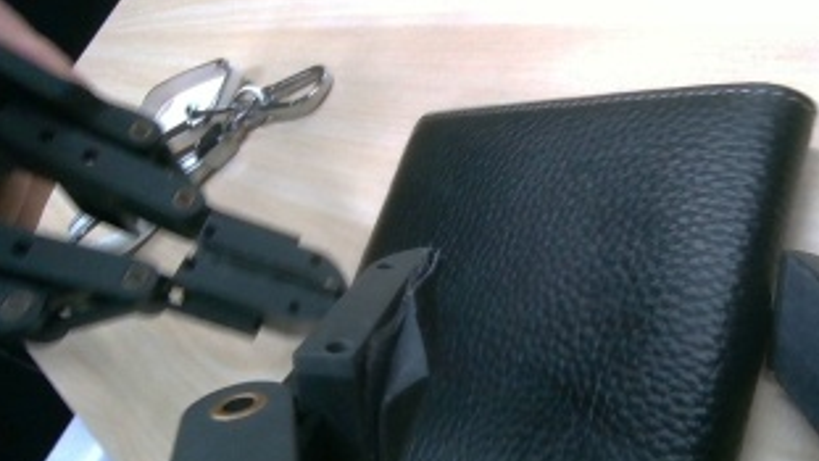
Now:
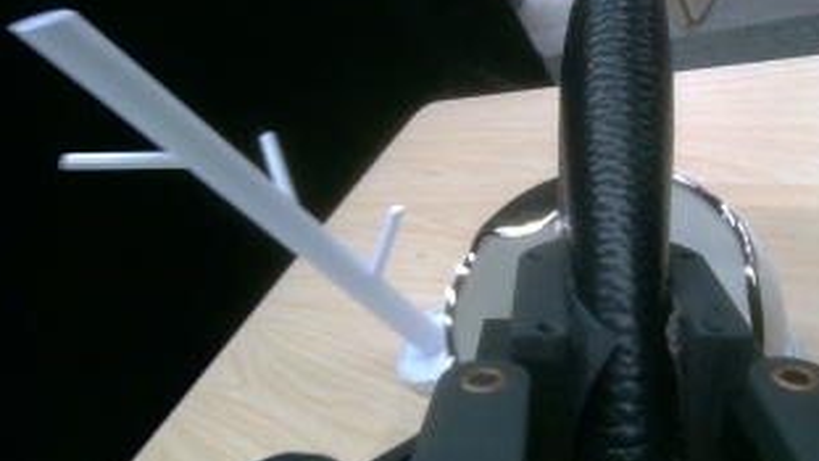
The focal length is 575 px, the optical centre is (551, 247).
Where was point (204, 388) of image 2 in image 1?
[127, 5]
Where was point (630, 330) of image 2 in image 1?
moved
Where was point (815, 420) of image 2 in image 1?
on the gripper
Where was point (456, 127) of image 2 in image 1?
out of view
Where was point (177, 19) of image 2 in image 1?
out of view
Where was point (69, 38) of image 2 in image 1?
out of view
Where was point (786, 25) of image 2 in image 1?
out of view
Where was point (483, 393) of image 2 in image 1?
on the gripper
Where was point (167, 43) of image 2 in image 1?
out of view
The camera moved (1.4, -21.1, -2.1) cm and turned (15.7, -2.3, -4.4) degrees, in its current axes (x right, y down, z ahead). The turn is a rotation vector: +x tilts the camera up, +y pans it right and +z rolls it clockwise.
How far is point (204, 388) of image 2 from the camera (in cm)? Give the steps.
Match in image 1: (127, 5)
Lens distortion: small
With the camera's turn undone = (127, 5) rotated by (-15.7, 2.3, 4.4) degrees = (204, 152)
Parallax in y = 152 − 388 = -236 px
Pixels from centre = 152 − 247 = -95 px
Depth = (focal length × move down − pixels from centre × move ahead) / parallax = (575 × (-21.1) − (-95) × (-2.1)) / (-236) = (-12132.5 − 199.5) / (-236) = -12332 / (-236) = 52.3 cm
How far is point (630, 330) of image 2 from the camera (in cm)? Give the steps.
Match in image 1: it moved, so can't triangulate
Estimated depth ≈ 8.5 cm
